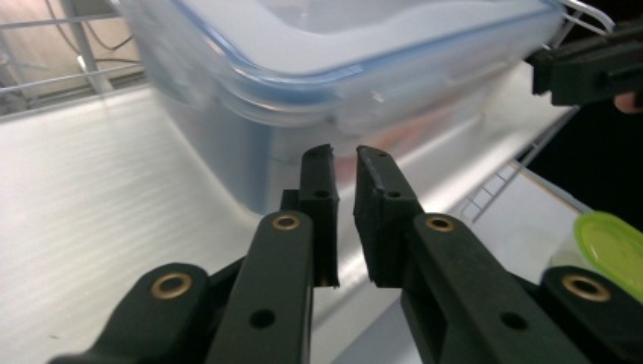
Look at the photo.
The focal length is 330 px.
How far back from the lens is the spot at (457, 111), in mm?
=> Looks like 181 millimetres.
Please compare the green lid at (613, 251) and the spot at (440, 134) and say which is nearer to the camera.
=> The spot at (440, 134) is closer.
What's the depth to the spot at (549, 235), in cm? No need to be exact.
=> It's 43 centimetres away.
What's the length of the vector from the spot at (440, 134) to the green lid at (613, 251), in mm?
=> About 319 millimetres apart.
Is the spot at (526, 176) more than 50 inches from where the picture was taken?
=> no
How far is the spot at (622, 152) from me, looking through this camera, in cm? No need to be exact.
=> The camera is 54 centimetres from the spot at (622, 152).
